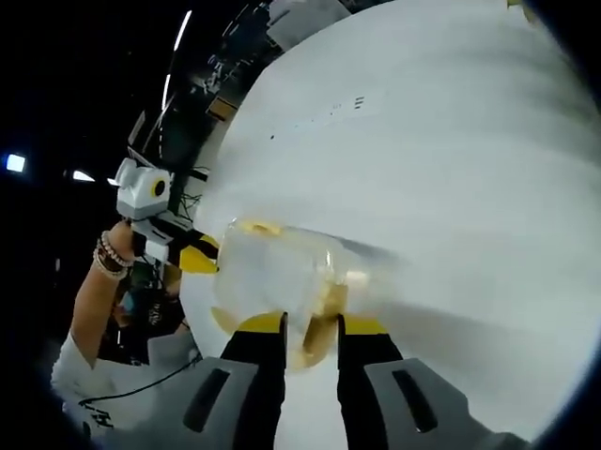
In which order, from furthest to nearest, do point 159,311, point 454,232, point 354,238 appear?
1. point 159,311
2. point 354,238
3. point 454,232

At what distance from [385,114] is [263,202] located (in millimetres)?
241

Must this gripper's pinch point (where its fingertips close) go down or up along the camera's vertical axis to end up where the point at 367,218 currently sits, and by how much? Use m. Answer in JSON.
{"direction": "up", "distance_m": 0.065}

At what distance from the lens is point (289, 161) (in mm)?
315

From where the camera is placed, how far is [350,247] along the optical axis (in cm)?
19.6

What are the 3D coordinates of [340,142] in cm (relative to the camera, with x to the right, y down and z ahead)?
(4.3, -11.3, 24.4)

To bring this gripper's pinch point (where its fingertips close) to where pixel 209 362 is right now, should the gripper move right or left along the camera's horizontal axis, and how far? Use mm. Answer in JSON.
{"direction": "left", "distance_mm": 47}

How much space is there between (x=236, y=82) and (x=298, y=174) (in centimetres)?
571.5

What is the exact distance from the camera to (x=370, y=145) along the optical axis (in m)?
0.21

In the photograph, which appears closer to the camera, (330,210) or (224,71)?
(330,210)

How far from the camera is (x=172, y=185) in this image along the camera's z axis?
63.8 centimetres

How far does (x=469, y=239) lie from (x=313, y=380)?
21.2cm

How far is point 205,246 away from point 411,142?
288mm

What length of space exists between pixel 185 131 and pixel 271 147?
6.14 meters

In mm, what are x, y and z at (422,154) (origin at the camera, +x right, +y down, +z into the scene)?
(112, -73, 162)

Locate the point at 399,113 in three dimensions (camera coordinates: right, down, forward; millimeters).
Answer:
(108, -136, 188)

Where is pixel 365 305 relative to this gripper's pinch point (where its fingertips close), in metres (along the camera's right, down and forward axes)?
(0.041, 0.015, 0.040)

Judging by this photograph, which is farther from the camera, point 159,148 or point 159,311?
point 159,148

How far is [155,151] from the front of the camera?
4428 mm

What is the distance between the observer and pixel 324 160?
256mm

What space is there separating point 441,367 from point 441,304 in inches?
2.16

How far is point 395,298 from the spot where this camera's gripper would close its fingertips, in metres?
0.07

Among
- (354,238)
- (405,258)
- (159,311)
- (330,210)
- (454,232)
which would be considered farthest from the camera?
(159,311)

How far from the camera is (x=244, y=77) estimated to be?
395.4 centimetres

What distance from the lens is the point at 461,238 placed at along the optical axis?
4.84 inches

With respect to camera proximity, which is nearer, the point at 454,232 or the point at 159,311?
the point at 454,232

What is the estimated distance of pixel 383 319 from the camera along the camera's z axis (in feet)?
0.50
